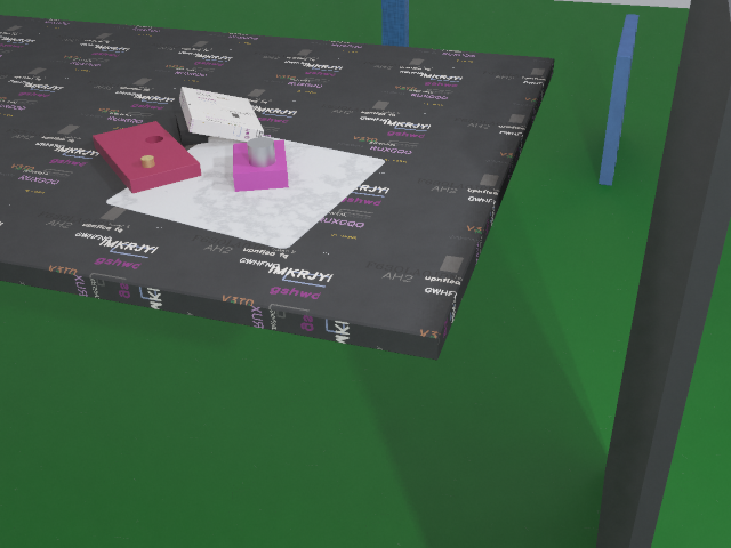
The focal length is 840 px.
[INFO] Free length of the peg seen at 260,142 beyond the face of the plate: 2.6 cm
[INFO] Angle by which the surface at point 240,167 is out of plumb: 89 deg
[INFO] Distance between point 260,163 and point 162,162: 13.7 cm
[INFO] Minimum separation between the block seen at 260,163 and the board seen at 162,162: 4.3 cm
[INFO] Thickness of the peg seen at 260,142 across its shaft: 3.4 cm
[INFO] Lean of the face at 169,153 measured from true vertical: 90 deg
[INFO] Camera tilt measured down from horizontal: 33 deg
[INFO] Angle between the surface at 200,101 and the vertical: 72 deg
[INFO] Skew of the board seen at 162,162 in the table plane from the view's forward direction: 30 deg
